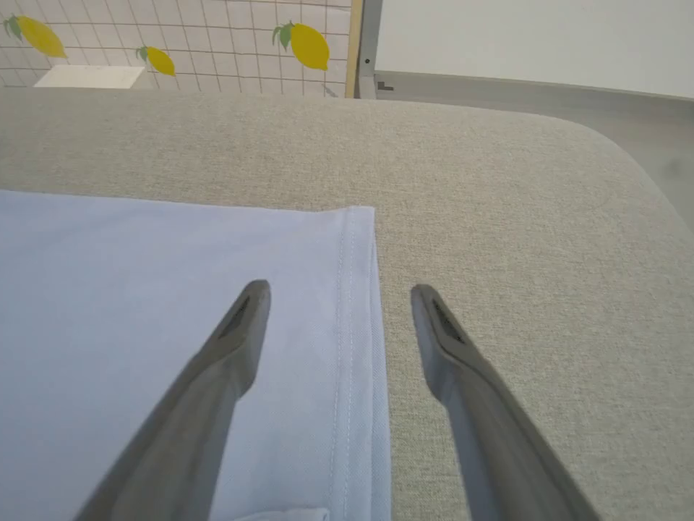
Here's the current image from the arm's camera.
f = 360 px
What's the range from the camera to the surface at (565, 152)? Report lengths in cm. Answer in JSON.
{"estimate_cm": 33.3}
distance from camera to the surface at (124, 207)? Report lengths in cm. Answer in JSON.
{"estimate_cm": 22.9}
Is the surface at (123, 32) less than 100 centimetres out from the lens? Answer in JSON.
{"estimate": true}
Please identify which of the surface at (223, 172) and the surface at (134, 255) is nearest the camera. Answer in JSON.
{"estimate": "surface at (134, 255)"}
